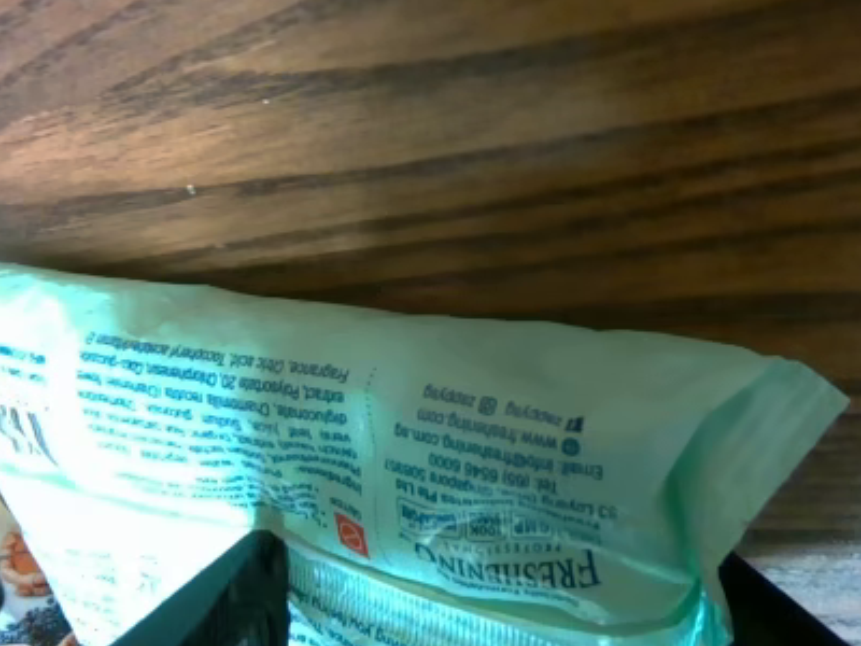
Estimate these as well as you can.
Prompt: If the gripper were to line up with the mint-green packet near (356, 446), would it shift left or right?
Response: left

